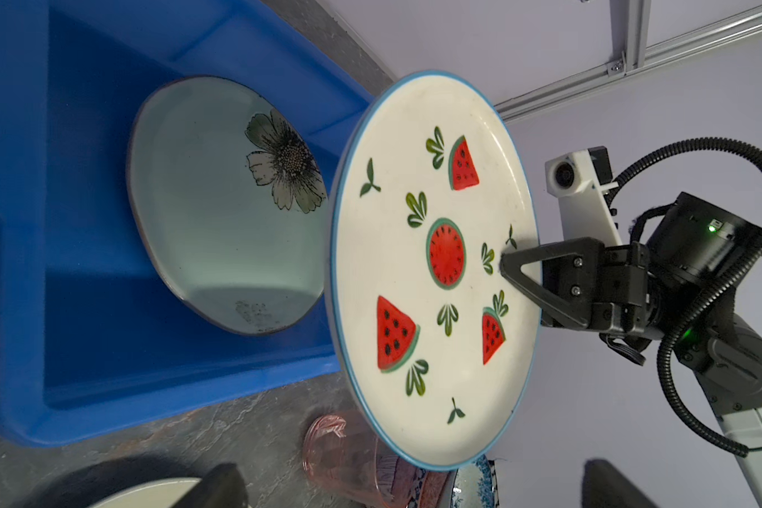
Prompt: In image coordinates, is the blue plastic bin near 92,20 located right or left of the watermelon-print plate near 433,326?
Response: Left.

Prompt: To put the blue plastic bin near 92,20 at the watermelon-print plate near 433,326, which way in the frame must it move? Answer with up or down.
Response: Down.

